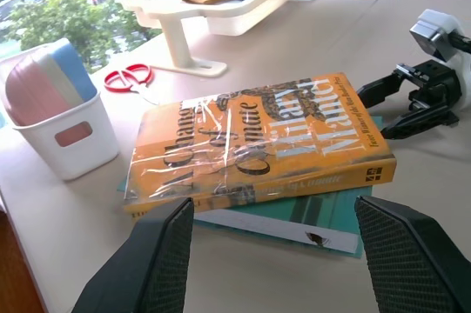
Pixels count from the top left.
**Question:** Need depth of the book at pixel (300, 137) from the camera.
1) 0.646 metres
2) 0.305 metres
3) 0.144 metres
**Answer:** 2

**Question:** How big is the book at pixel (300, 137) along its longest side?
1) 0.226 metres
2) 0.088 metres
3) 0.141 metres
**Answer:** 1

